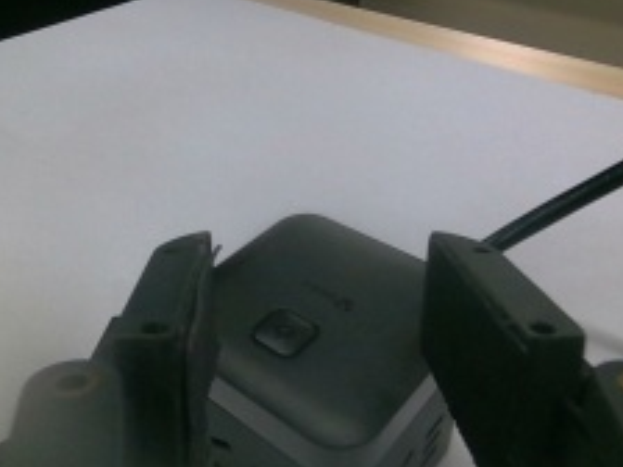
Who is nearer to the camera, pixel x=143, y=318 or pixel x=62, y=209?
Answer:
pixel x=143, y=318
Who is nearer to the camera, pixel x=513, y=404 or pixel x=346, y=204?
Answer:
pixel x=513, y=404
Who is nearer to the camera, pixel x=293, y=351 or pixel x=79, y=159?
Answer:
pixel x=293, y=351
the depth at pixel x=165, y=207?
Answer:
10.9 inches
Distance of pixel x=79, y=159 relative to pixel x=346, y=204?
Answer:
5.7 inches
How far from pixel x=165, y=207 is pixel x=143, y=318?
Answer:
8.0 inches
